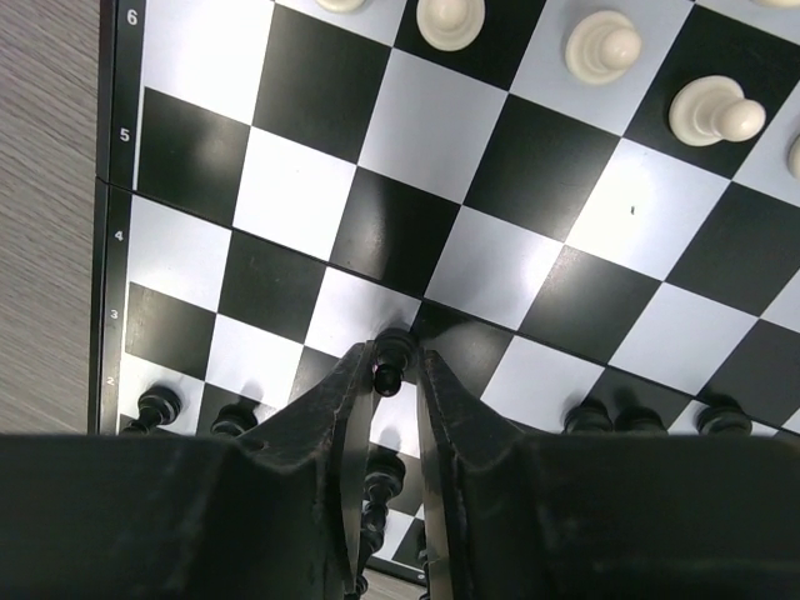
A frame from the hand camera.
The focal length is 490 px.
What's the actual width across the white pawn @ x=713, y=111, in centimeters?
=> 2.1 cm
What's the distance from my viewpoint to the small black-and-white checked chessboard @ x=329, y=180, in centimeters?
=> 14.0 cm
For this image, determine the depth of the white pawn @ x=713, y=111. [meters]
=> 0.107 m
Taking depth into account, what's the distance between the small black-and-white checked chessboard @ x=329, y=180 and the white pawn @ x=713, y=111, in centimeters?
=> 9.6 cm
